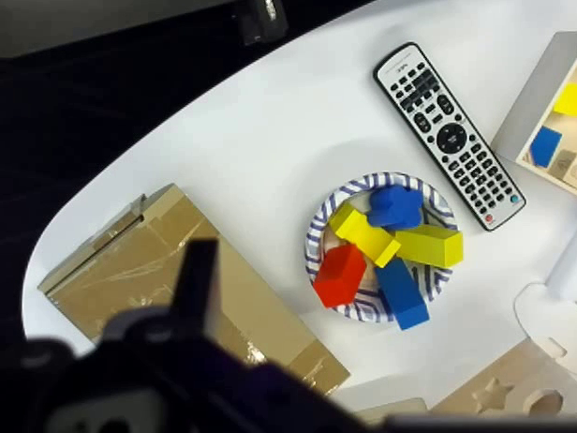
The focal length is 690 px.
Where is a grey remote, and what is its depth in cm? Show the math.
Position in the image: (420, 95)
Edges: (390, 55), (509, 218)
Span in the image = √((509 - 390)² + (218 - 55)²) = 202 px
Actual span ≈ 20.4 cm
Depth = focal length × actual span / span in the image = 690 × 20.4 / 202 = 69.7 cm
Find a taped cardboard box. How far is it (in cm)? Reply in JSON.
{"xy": [115, 277], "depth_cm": 61.3}
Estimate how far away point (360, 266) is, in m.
0.658
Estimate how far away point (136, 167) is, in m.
0.650
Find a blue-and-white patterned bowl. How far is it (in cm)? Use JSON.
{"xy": [369, 310], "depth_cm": 67.7}
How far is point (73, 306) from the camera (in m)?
0.623
